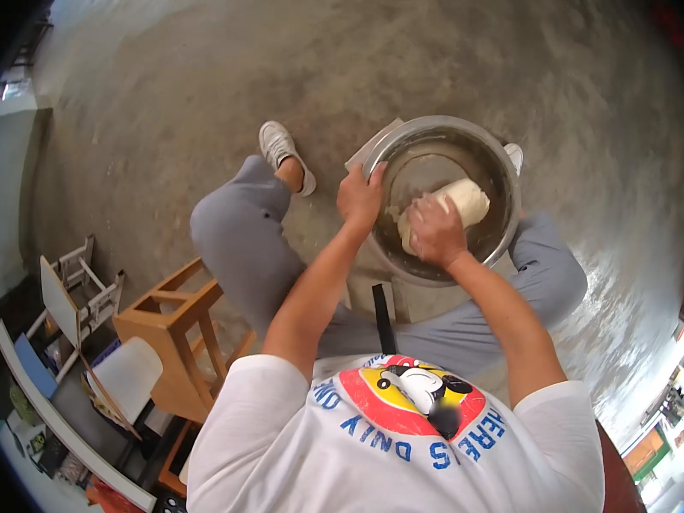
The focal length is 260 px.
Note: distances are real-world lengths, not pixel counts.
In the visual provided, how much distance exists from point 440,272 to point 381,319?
0.533 ft

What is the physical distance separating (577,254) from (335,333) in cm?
101.5

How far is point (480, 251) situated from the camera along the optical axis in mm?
520

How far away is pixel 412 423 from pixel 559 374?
0.660 ft

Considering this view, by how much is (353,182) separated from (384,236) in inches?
6.39

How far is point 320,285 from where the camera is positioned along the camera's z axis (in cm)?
36.7

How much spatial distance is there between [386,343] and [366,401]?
0.728 feet

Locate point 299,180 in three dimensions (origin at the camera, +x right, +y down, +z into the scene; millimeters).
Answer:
(-108, -193, 640)

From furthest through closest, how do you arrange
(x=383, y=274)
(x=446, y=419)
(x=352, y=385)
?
1. (x=383, y=274)
2. (x=352, y=385)
3. (x=446, y=419)

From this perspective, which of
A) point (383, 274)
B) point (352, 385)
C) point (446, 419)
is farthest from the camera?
point (383, 274)

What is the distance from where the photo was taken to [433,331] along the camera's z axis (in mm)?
439

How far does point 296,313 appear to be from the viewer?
33.4 cm

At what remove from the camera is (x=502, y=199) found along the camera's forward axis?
0.497 m

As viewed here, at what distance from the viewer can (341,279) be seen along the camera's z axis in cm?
39.2

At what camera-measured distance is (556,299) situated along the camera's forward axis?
31.3cm

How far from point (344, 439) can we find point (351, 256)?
277 millimetres

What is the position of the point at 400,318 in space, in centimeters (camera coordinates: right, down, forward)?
(15.1, 16.3, 65.9)

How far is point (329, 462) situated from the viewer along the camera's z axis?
0.151 m

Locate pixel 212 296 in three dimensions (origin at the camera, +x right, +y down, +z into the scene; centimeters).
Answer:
(-32.4, 9.9, 59.4)

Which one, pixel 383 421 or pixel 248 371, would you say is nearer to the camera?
pixel 383 421

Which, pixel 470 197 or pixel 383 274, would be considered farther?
pixel 383 274

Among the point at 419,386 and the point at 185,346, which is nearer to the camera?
the point at 419,386

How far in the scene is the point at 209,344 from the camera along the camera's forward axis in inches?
23.25
